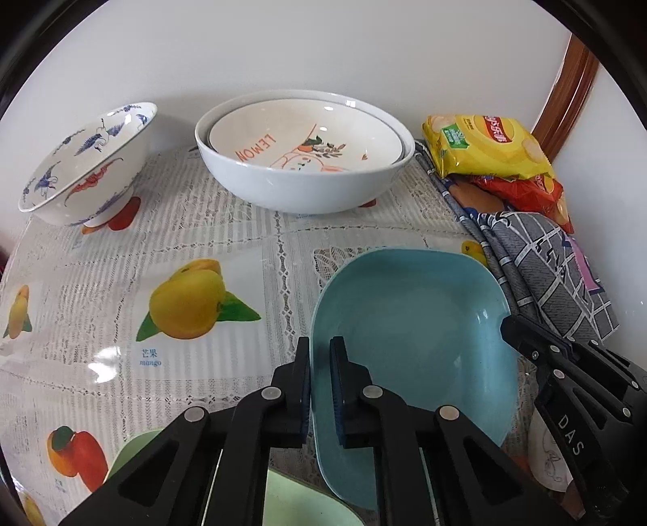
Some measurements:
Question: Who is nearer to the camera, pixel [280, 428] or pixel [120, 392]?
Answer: Of pixel [280, 428] and pixel [120, 392], the lower depth value goes to pixel [280, 428].

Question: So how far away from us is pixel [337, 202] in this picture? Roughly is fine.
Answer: Seen from the camera, pixel [337, 202] lies at a depth of 17 centimeters.

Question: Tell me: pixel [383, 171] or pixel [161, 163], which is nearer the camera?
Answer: Of pixel [383, 171] and pixel [161, 163], nearest the camera position is pixel [383, 171].

